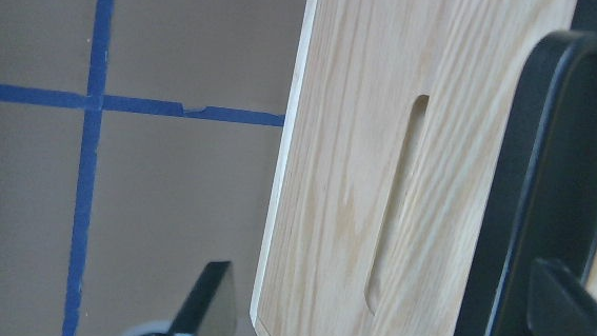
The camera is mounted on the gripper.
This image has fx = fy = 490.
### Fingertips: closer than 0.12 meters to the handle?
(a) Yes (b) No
(a)

